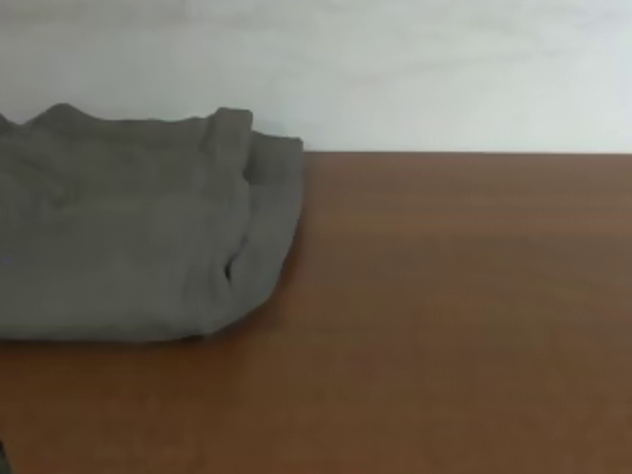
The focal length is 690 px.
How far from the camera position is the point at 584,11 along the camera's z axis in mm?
559

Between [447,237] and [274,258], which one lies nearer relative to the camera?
[274,258]

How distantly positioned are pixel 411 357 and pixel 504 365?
2.03 inches

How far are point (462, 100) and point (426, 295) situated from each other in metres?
0.24

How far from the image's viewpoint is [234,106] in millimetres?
619

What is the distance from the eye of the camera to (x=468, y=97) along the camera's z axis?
1.977 ft

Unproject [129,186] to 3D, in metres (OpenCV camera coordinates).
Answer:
(-0.139, -0.038, 0.520)

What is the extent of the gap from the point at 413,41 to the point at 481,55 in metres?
0.06

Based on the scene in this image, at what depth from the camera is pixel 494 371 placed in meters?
0.37

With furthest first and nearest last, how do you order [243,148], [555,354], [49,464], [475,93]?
[475,93] → [243,148] → [555,354] → [49,464]

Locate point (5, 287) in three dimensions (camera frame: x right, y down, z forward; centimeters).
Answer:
(-18.2, 3.0, 41.2)

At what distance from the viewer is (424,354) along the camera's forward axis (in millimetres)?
386

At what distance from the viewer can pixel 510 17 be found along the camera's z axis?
1.855 feet

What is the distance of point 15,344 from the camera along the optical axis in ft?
1.32

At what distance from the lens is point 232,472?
31.8 centimetres

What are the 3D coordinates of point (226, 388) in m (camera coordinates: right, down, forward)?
(-0.047, 0.080, 0.367)

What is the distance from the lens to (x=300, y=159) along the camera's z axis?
58.1 centimetres

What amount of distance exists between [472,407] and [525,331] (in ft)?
0.24

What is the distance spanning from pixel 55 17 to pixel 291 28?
7.92 inches

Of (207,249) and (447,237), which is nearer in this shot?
(207,249)

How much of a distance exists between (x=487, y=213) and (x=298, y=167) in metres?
0.16

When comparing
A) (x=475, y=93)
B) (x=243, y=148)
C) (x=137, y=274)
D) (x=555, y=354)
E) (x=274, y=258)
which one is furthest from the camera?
(x=475, y=93)

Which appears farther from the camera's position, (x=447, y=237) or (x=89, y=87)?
(x=89, y=87)
